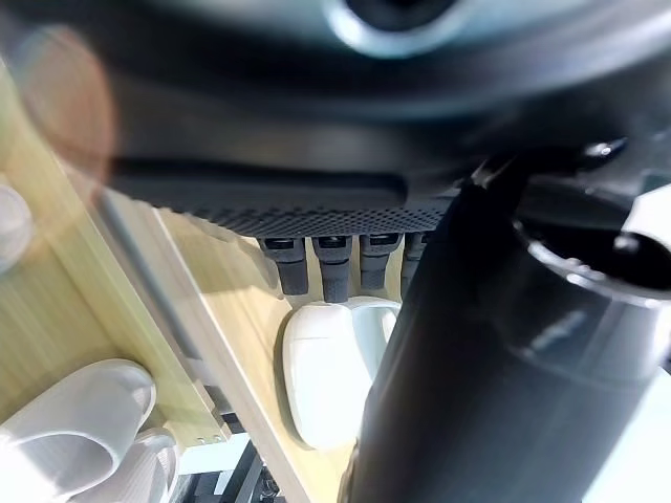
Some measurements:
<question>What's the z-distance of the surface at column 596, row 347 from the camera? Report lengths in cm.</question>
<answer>~5.2cm</answer>
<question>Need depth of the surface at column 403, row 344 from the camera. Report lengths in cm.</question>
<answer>~6.9cm</answer>
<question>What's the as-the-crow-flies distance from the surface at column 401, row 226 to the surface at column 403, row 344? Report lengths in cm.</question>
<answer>~3.1cm</answer>
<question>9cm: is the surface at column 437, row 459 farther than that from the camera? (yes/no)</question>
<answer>no</answer>
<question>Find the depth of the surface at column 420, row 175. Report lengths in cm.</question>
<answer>~6.2cm</answer>
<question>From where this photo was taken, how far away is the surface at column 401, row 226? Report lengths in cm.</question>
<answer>~8.4cm</answer>
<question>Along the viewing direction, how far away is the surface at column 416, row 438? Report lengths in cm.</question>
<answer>~6.7cm</answer>
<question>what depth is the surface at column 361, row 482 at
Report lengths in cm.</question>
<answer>~7.8cm</answer>
